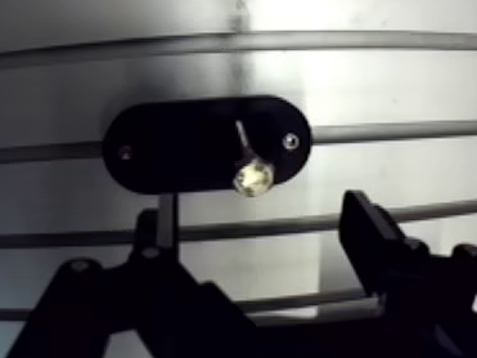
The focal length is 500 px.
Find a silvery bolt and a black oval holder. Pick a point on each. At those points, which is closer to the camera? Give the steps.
Silvery bolt: pixel (248, 168), depth ≈ 19.9 cm
Black oval holder: pixel (187, 147), depth ≈ 24.2 cm
Comparison: 19.9 < 24.2
Answer: silvery bolt
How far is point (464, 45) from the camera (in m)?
0.243
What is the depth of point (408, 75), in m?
0.243
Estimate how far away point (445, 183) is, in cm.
25.9
